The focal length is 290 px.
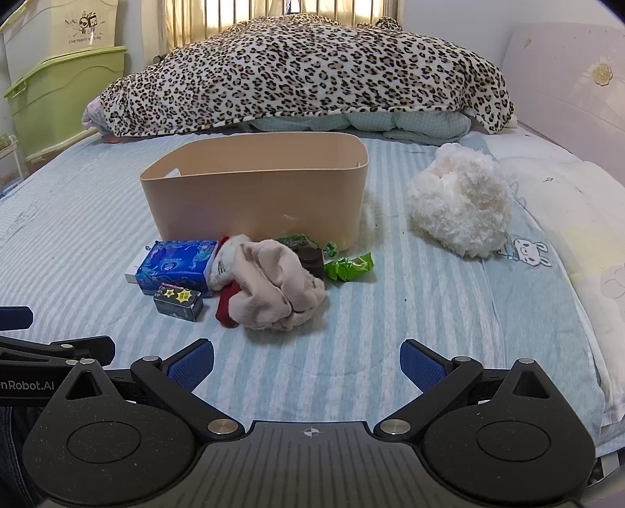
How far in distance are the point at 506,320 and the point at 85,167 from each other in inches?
44.11

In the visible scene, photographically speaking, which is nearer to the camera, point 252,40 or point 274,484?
point 274,484

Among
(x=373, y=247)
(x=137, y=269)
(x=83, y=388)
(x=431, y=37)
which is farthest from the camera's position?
(x=431, y=37)

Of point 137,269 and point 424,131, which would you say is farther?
point 424,131

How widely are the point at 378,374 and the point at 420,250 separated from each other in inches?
7.89

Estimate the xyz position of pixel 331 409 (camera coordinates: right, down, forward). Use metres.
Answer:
(0.017, 0.116, 0.231)

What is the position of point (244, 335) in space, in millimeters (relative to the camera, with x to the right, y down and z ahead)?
(-68, 62, 284)

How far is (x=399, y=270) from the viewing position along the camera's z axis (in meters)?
0.356

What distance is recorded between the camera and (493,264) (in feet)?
1.207

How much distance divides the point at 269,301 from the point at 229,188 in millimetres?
142

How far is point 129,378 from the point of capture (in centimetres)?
7.8

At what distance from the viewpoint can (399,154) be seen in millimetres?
687

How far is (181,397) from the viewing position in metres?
0.067

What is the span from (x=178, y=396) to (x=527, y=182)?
0.705 m

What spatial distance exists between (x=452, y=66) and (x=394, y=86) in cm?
19.1

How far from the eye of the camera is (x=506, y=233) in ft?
1.122

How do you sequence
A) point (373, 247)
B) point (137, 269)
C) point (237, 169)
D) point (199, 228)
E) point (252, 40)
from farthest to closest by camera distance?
1. point (252, 40)
2. point (237, 169)
3. point (373, 247)
4. point (199, 228)
5. point (137, 269)

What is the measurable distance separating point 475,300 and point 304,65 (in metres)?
0.751

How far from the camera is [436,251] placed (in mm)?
386

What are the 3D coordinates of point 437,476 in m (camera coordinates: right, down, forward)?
(0.023, 0.038, 0.041)

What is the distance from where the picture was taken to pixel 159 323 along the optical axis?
28.8 centimetres

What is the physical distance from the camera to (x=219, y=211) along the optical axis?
1.064ft

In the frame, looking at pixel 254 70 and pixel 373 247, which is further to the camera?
pixel 254 70
